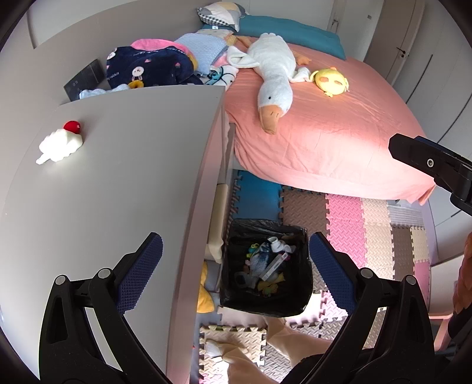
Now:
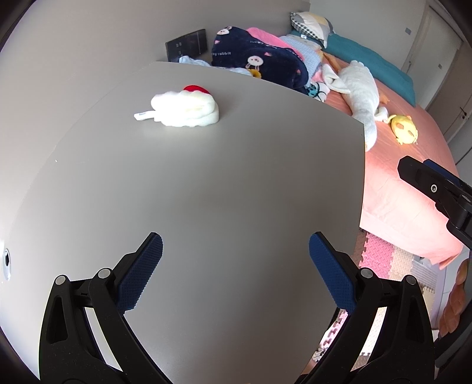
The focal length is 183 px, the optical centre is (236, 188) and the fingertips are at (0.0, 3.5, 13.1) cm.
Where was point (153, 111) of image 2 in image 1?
[43, 154]
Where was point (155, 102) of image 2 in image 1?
[41, 147]
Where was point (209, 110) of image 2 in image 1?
[66, 140]
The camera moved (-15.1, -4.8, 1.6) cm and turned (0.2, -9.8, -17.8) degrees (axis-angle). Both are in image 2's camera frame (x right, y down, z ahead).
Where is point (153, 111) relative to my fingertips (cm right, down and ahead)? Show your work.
In image 1: (43, 154)
Lens distortion: too large to triangulate
Depth by eye ≈ 19.9 cm
Right of the camera ≈ -10.6 cm
Down from the camera ≈ -9.7 cm
Offset = (right, down, depth) - fingertips = (-10.6, -9.7, 19.9) - (0.0, 3.5, 13.1) = (-10.6, -13.2, 6.8) cm
Is that point where the fingertips would close? no
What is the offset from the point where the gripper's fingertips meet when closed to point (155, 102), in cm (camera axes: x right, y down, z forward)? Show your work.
In image 1: (41, 147)
Lens distortion: too large to triangulate
Depth by eye ≈ 18.7 cm
Right of the camera ≈ -9.8 cm
Down from the camera ≈ -10.3 cm
Offset = (right, down, depth) - fingertips = (-9.8, -10.3, 18.7) - (0.0, 3.5, 13.1) = (-9.8, -13.8, 5.6) cm
Is that point where the fingertips would close? no
